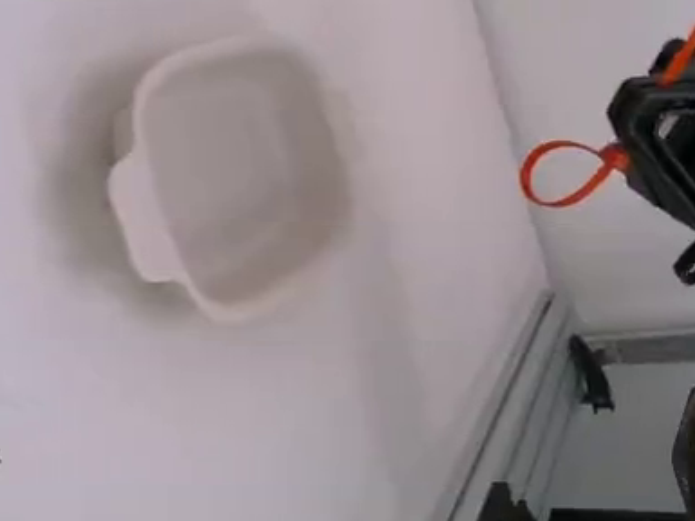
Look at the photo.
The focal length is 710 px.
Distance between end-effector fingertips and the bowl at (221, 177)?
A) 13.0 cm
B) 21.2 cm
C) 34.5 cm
C)
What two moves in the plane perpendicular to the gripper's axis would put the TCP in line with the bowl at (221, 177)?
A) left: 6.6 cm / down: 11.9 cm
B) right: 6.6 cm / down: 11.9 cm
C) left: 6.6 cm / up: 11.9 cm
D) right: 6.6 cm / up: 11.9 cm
A)
